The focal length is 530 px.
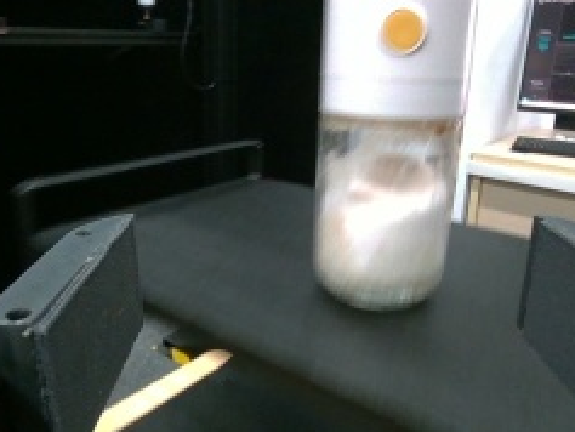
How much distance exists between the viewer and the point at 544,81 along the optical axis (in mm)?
1503

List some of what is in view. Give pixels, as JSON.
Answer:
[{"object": "jar", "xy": [391, 144]}]

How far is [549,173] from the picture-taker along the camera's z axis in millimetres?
1306

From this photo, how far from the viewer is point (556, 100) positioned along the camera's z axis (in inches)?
59.23

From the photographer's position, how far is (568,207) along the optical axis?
1.314 m

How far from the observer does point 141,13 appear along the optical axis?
1476 mm

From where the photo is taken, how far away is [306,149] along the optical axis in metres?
1.806

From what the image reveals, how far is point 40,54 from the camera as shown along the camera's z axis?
1266 millimetres
